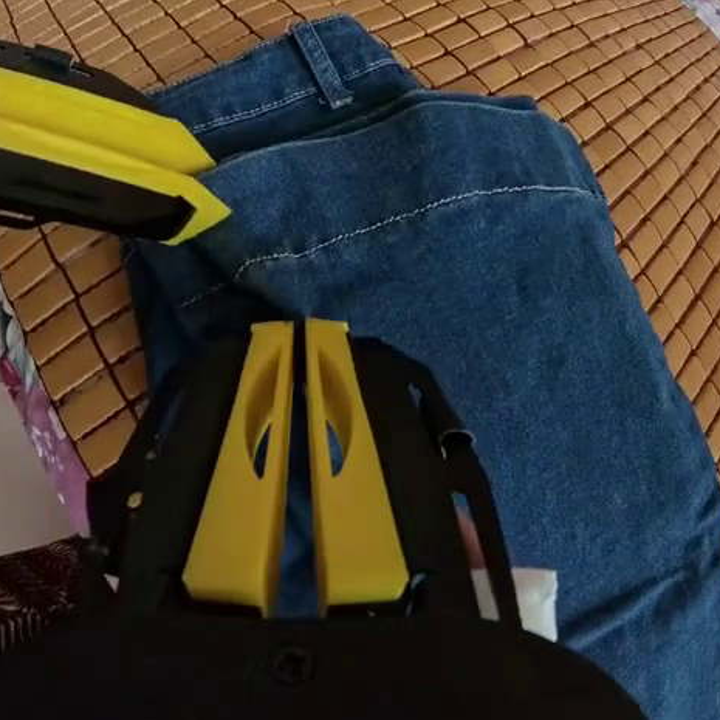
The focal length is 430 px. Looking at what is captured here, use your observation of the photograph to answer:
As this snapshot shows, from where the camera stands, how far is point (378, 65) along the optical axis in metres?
0.22

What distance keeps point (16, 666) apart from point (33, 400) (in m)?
0.23

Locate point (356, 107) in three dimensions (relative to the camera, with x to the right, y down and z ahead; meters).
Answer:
(0.002, -0.141, 0.219)

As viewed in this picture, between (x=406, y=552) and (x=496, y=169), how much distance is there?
20.3 cm

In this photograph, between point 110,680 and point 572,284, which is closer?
point 110,680

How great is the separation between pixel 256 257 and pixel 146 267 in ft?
0.19

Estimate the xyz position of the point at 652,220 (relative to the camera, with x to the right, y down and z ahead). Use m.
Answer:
(0.227, -0.100, 0.284)

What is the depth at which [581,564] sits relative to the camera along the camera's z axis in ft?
0.66

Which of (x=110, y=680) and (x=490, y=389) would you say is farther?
(x=490, y=389)

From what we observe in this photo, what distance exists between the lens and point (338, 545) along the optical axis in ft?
0.22

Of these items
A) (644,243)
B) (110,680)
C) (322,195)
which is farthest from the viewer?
(644,243)

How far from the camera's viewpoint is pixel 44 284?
8.29 inches

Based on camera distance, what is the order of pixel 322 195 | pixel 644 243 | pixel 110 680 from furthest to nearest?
pixel 644 243 → pixel 322 195 → pixel 110 680

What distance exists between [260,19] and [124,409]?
0.989ft

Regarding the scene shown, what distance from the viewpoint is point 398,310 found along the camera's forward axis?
198mm

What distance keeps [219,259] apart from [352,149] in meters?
0.09

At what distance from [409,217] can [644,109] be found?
1.001 feet

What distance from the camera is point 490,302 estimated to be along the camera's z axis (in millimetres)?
207

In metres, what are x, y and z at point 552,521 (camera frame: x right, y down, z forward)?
(0.097, 0.080, 0.200)

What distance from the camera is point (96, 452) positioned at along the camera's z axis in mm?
200

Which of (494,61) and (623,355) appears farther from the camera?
(494,61)

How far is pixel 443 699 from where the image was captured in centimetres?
4.5

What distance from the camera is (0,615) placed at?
0.29 metres
